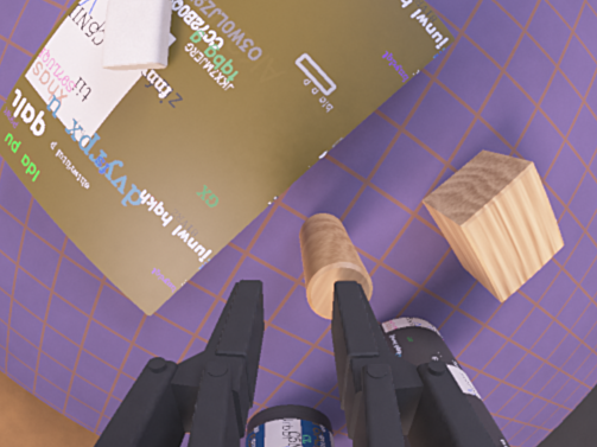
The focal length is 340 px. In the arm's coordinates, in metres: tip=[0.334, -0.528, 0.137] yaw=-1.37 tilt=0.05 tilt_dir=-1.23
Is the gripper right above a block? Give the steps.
Block: at (496, 221)
Where the gripper would land: (292, 238)
Error right in the picture ≈ 0.092 m
Error up in the picture ≈ 0.025 m
Picture right, in the arm's axes = (cos(yaw), sin(yaw)) = (cos(-1.37), sin(-1.37)) = (0.199, -0.980)
Picture up, in the arm's axes = (-sin(yaw), cos(yaw)) = (0.980, 0.199)
Move = error right · picture right + error up · picture up = 0.092 · (0.199, -0.980) + 0.025 · (0.980, 0.199) = (0.043, -0.085) m
Target = tip + move = (0.334, -0.528) + (0.043, -0.085) = (0.377, -0.613) m
Distance to move = √(0.043² + (-0.085)²) = 0.095 m
Lined up (within 0.02 m)? 0.095 ≥ 0.02, so no
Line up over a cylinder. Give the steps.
Cylinder: at (329, 261)
Where the gripper would land: (292, 238)
Error right in the picture ≈ 0.012 m
Error up in the picture ≈ 0.015 m (as if seen from straight overhead; perspective puts the point's pixel below the landing spot)
Picture right, in the arm's axes = (cos(yaw), sin(yaw)) = (cos(-1.37), sin(-1.37)) = (0.199, -0.980)
Picture up, in the arm's axes = (-sin(yaw), cos(yaw)) = (0.980, 0.199)
Move = error right · picture right + error up · picture up = 0.012 · (0.199, -0.980) + 0.015 · (0.980, 0.199) = (0.017, -0.009) m
Target = tip + move = (0.334, -0.528) + (0.017, -0.009) = (0.351, -0.537) m
Distance to move = √(0.017² + (-0.009)²) = 0.019 m
Lined up before moving (within 0.02 m)? 0.019 < 0.02, so yes
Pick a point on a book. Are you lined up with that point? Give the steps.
Book: at (221, 97)
Where the gripper would land: (292, 238)
Error right in the picture ≈ -0.032 m
Error up in the picture ≈ 0.076 m
Picture right, in the arm's axes = (cos(yaw), sin(yaw)) = (cos(-1.37), sin(-1.37)) = (0.199, -0.980)
Picture up, in the arm's axes = (-sin(yaw), cos(yaw)) = (0.980, 0.199)
Move = error right · picture right + error up · picture up = -0.032 · (0.199, -0.980) + 0.076 · (0.980, 0.199) = (0.068, 0.046) m
Target = tip + move = (0.334, -0.528) + (0.068, 0.046) = (0.402, -0.482) m
Distance to move = √(0.068² + 0.046²) = 0.082 m
Lined up (within 0.02 m)? 0.082 ≥ 0.02, so no
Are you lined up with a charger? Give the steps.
Charger: at (137, 27)
Where the gripper would land: (292, 238)
Error right in the picture ≈ -0.065 m
Error up in the picture ≈ 0.107 m
Picture right, in the arm's axes = (cos(yaw), sin(yaw)) = (cos(-1.37), sin(-1.37)) = (0.199, -0.980)
Picture up, in the arm's axes = (-sin(yaw), cos(yaw)) = (0.980, 0.199)
Move = error right · picture right + error up · picture up = -0.065 · (0.199, -0.980) + 0.107 · (0.980, 0.199) = (0.092, 0.085) m
Target = tip + move = (0.334, -0.528) + (0.092, 0.085) = (0.426, -0.443) m
Distance to move = √(0.092² + 0.085²) = 0.125 m
Lined up (within 0.02 m)? 0.125 ≥ 0.02, so no
